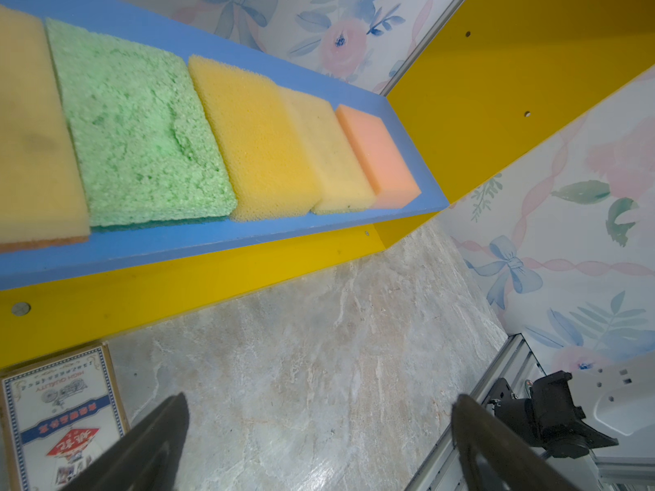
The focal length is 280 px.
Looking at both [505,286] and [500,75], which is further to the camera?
[505,286]

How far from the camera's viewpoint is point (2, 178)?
0.333 ft

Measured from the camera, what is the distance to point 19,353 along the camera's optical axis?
18.3cm

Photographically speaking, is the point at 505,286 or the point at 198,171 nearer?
the point at 198,171

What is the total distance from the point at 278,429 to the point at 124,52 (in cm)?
30.9

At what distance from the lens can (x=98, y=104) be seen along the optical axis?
5.50 inches

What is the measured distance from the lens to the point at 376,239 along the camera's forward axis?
1.649ft

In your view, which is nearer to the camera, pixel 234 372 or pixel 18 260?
pixel 18 260

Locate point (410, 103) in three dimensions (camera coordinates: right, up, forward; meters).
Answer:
(0.128, 0.206, 0.437)

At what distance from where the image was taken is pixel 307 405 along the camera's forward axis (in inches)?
11.74

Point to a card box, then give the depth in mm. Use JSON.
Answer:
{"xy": [60, 420], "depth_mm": 176}

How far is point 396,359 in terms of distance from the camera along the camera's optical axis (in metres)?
0.410

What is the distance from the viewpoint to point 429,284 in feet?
1.841

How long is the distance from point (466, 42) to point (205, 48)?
0.331 metres

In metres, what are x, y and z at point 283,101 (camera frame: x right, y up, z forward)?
(-0.038, 0.112, 0.230)

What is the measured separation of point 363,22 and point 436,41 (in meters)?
0.327

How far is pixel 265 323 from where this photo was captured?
314mm

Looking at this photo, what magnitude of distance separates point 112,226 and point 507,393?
2.156 ft
